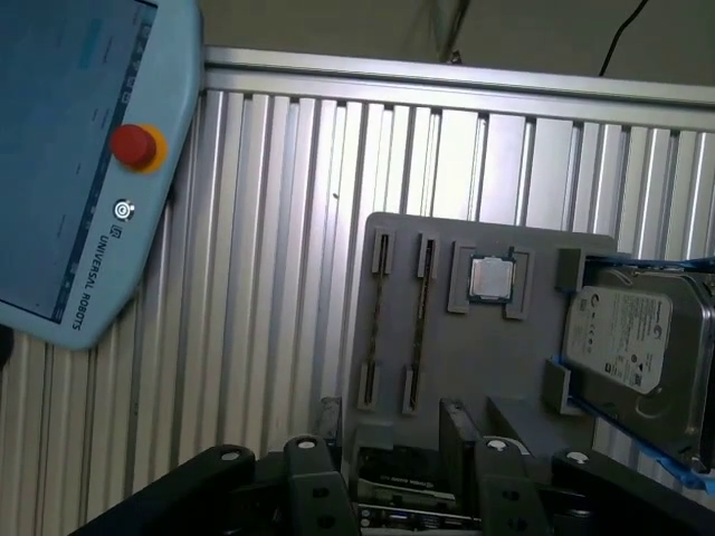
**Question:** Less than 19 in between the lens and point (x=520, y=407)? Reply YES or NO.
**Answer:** YES

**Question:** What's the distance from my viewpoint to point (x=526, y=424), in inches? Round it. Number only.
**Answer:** 12

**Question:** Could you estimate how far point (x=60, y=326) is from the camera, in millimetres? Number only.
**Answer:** 348

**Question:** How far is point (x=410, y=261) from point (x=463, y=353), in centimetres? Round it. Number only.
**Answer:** 9

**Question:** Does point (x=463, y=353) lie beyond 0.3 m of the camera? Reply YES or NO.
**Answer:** YES

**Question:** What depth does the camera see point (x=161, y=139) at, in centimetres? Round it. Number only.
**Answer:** 33

